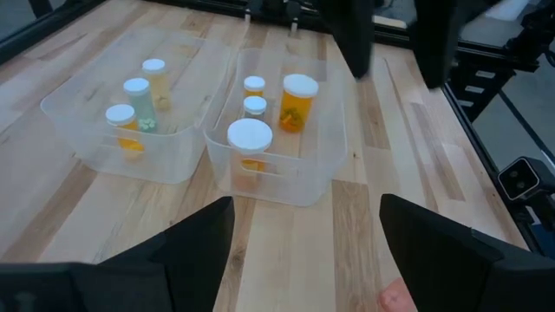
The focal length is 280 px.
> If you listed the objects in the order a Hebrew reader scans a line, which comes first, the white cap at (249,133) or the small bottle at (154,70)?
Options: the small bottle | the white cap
the white cap
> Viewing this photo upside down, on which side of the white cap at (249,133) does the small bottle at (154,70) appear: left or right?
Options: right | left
right
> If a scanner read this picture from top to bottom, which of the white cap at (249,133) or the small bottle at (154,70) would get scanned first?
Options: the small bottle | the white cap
the small bottle
